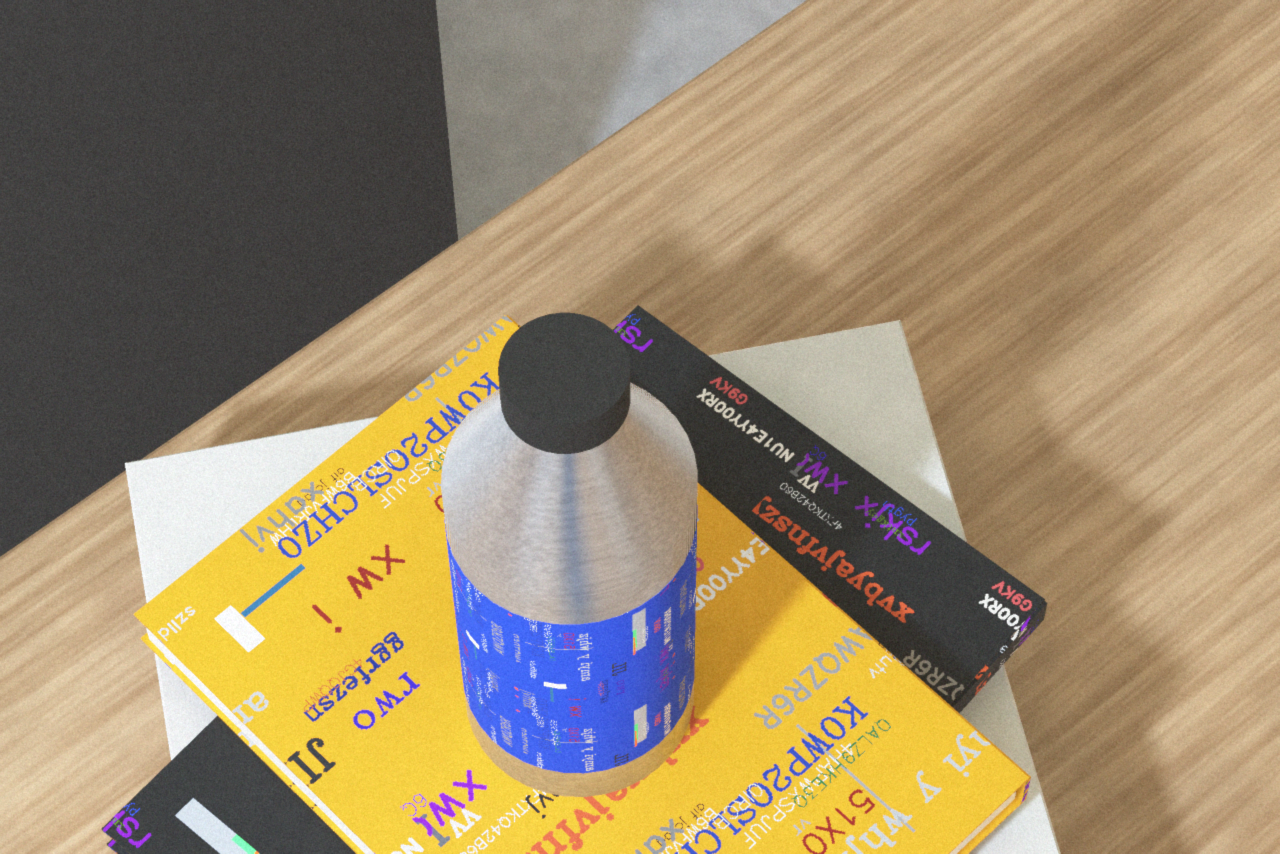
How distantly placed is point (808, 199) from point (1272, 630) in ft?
0.675

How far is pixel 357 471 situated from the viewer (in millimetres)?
940

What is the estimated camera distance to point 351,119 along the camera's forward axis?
1674mm

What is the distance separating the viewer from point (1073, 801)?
971mm

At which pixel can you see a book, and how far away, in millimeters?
(398,746), 896 millimeters

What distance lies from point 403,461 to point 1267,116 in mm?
331

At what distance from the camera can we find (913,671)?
924 millimetres

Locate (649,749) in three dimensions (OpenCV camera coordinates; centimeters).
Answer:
(0.2, 8.4, 87.8)

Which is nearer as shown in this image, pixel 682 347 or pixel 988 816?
pixel 988 816

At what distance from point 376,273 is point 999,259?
77.3 centimetres

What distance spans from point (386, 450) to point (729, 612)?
4.27 inches

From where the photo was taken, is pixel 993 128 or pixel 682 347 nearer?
pixel 682 347

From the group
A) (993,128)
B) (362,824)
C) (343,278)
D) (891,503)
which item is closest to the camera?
(362,824)

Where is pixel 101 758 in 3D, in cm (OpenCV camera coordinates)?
(-15.7, 9.7, 98.0)

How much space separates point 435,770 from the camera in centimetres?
89.2

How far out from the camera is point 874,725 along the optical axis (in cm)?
89.8

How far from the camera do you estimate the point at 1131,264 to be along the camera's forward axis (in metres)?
1.066

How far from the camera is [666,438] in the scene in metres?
0.795
